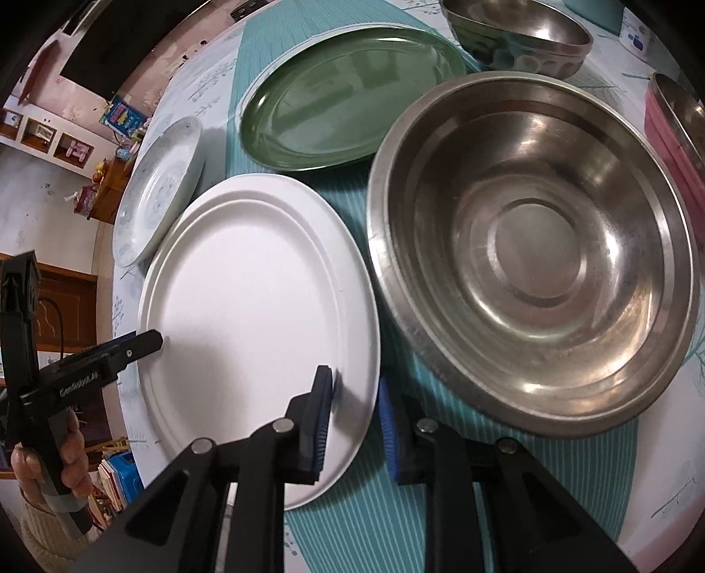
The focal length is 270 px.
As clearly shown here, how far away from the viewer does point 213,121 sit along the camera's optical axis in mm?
224

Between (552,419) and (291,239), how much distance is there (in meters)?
0.147

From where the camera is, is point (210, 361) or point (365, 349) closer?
point (365, 349)

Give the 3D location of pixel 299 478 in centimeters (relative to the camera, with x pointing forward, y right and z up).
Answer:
(6.3, -1.5, -4.8)

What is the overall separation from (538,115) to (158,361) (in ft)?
1.033

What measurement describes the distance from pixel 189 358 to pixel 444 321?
0.181 meters

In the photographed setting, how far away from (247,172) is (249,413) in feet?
0.579

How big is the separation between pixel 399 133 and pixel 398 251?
4.8 cm

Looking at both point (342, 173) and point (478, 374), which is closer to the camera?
point (478, 374)

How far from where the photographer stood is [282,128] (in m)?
0.178

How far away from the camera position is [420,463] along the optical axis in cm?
6.4

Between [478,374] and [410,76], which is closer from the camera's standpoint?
[478,374]

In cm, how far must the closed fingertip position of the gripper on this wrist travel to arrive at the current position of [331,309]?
3.6

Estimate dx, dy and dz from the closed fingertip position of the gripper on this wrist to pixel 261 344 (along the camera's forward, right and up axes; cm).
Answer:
(2.1, -5.5, 1.3)

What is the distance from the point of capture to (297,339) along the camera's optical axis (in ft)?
0.454

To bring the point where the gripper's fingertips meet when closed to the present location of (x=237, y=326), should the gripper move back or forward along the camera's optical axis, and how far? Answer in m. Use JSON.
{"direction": "forward", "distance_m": 0.030}

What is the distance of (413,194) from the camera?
0.332 feet

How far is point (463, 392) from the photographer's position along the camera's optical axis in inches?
3.02

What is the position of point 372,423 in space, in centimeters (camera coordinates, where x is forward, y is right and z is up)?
(12.9, 0.9, -6.1)

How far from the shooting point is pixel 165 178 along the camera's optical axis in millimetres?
241

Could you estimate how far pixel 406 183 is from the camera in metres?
0.098

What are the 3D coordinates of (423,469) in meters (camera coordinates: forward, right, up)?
(0.063, 0.019, -0.046)

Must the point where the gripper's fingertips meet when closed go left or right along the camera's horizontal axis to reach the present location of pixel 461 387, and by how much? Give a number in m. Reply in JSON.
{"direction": "right", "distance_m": 0.033}

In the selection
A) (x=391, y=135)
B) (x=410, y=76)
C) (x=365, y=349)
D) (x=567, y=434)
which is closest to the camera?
(x=567, y=434)

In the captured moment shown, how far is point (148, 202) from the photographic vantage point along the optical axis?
0.822 ft

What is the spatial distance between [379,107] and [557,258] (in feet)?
0.488

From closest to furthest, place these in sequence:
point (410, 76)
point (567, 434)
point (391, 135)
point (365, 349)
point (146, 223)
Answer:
point (567, 434) < point (391, 135) < point (365, 349) < point (410, 76) < point (146, 223)
